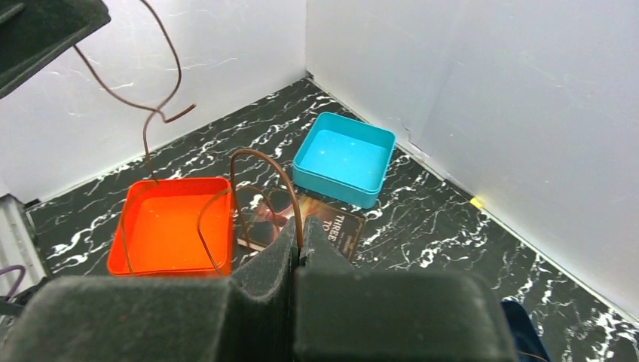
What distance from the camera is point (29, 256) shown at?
22.42 inches

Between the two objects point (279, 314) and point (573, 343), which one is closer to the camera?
point (279, 314)

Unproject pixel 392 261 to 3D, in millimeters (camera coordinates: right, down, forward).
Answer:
(134, 143, 608)

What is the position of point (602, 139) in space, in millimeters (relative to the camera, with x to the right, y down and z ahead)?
(428, -69, 490)

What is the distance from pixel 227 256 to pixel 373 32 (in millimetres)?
553

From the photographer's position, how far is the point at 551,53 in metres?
0.484

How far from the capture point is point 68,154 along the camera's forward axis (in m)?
0.654

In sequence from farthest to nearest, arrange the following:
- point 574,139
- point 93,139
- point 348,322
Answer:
1. point 93,139
2. point 574,139
3. point 348,322

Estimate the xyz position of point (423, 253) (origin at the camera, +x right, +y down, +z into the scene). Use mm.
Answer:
(198, 131, 622)

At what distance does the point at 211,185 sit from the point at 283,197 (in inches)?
5.66

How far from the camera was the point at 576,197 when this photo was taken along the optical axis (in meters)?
0.560

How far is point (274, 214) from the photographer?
0.637m

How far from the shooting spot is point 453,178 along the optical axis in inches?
28.93

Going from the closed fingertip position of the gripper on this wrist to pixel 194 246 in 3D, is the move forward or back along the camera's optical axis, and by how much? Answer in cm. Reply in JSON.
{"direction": "forward", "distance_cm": 44.8}

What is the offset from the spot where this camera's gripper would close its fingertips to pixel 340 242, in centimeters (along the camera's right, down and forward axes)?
(4.5, 9.1, 46.2)

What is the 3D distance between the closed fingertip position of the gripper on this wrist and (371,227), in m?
0.515

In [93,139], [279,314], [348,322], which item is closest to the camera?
[348,322]

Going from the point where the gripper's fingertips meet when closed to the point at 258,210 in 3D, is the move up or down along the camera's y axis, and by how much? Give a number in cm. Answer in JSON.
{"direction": "down", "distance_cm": 3.4}

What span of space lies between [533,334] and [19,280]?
82.6cm

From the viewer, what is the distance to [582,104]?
0.487 m

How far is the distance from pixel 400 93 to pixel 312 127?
0.705ft

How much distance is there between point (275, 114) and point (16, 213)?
56.3 centimetres

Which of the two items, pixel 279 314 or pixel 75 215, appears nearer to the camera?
pixel 279 314

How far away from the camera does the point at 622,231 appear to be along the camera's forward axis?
53.2 centimetres

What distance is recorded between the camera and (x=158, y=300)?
31mm

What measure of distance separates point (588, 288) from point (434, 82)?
48.6cm

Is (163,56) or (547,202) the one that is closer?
(547,202)
